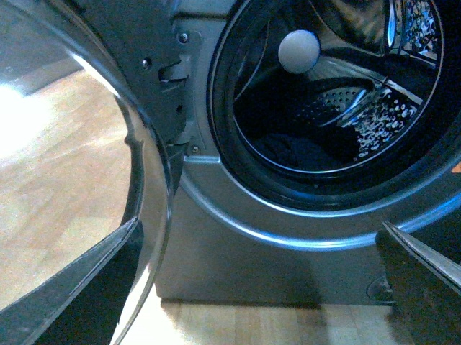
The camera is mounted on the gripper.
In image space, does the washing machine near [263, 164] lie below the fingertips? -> No.
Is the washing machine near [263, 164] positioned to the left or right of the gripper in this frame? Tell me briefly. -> From what I can see, right.
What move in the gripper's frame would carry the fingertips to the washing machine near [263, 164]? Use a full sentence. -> Move 4.5 cm to the right, 15.6 cm down and 34.6 cm forward.
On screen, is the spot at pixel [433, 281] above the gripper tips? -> No.
